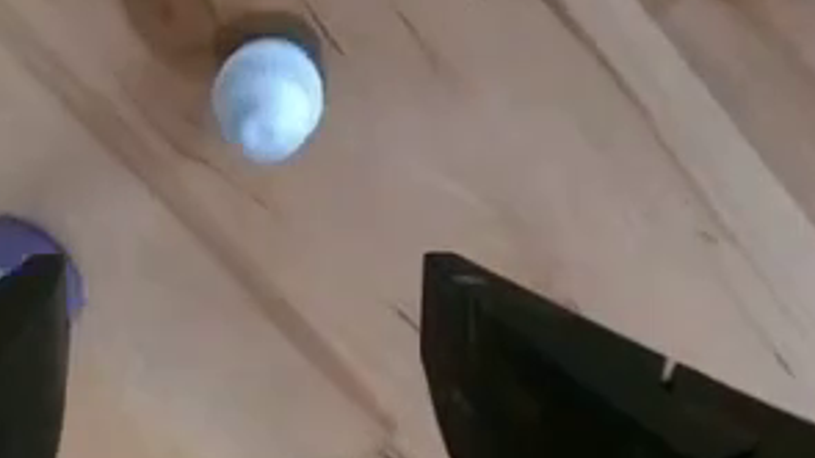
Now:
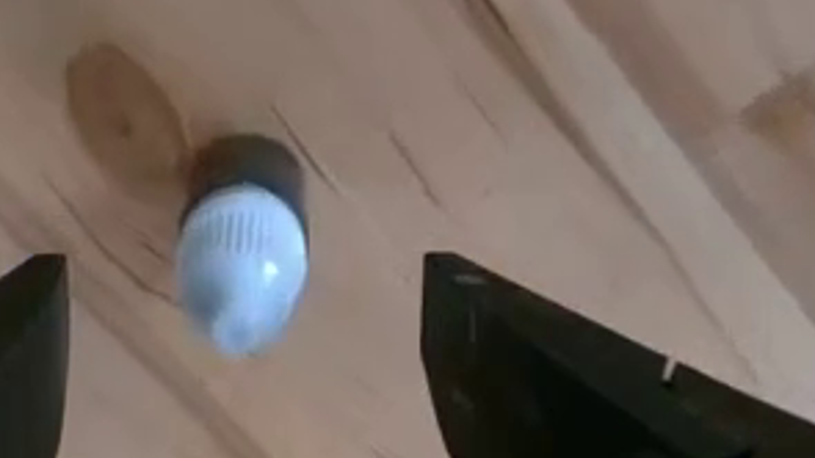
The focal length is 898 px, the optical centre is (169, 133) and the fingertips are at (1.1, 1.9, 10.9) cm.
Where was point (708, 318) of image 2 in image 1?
[681, 173]
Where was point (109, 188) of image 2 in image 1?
[153, 65]
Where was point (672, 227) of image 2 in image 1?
[646, 89]
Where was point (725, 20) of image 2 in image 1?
out of view
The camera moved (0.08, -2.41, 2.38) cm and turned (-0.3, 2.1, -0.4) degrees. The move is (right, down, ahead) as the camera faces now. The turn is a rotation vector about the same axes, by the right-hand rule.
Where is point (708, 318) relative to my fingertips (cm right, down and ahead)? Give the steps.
In image 1: (681, 173)
Lens distortion: small
With the camera's turn undone = (681, 173) rotated by (0.3, -2.1, 0.4) degrees = (638, 171)
Parallax in y = 171 − 318 = -147 px
Pixels from centre = 171 − 133 = 38 px
Depth = (focal length × move down − pixels from centre × move ahead) / parallax = (898 × (-2.41) − 38 × 2.38) / (-147) = (-2164.18 − 90.44) / (-147) = -2254.62 / (-147) = 15.3 cm
Right of the camera = (x − centre x) × depth / focal length = (708 − 169) × 15.3 / 898 = 9.2 cm
Down from the camera = (y − centre y) × depth / focal length = (318 − 133) × 15.3 / 898 = 3.2 cm
Offset = (right, down, depth) − fingertips = (9.2, 3.2, 15.3) − (1.1, 1.9, 10.9) = (8.1, 1.3, 4.4) cm
Between the fingers? no
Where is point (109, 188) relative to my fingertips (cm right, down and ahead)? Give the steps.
In image 1: (153, 65)
Lens distortion: small
With the camera's turn undone = (153, 65) rotated by (0.3, -2.1, 0.4) degrees = (121, 60)
Parallax in y = 60 − 188 = -128 px
Pixels from centre = 60 − 133 = -73 px
Depth = (focal length × move down − pixels from centre × move ahead) / parallax = (898 × (-2.41) − (-73) × 2.38) / (-128) = (-2164.18 − (-173.74)) / (-128) = -1990.44 / (-128) = 15.6 cm
Right of the camera = (x − centre x) × depth / focal length = (109 − 169) × 15.6 / 898 = -1.0 cm
Down from the camera = (y − centre y) × depth / focal length = (188 − 133) × 15.6 / 898 = 1.0 cm
Offset = (right, down, depth) − fingertips = (-1.0, 1.0, 15.6) − (1.1, 1.9, 10.9) = (-2.1, -0.9, 4.7) cm
Between the fingers? no
